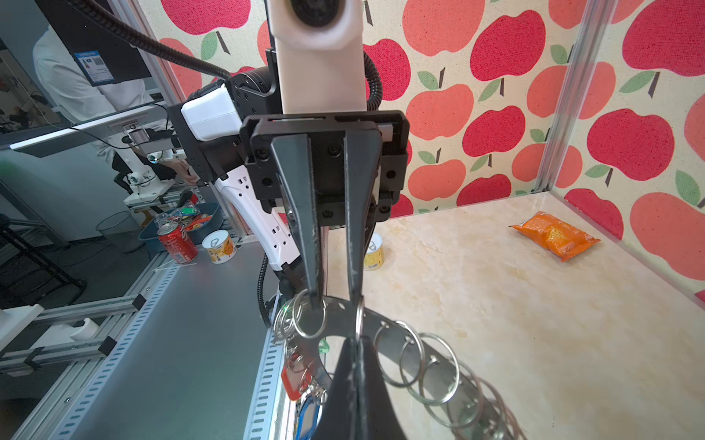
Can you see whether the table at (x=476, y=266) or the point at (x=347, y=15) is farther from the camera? the table at (x=476, y=266)
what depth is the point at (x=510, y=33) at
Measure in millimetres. approx. 598 millimetres
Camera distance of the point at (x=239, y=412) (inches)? approx. 17.1 inches
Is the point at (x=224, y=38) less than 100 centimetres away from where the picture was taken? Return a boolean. true
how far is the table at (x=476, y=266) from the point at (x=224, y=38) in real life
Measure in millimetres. approx. 778 millimetres
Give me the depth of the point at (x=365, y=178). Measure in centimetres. approx. 12.1 centimetres
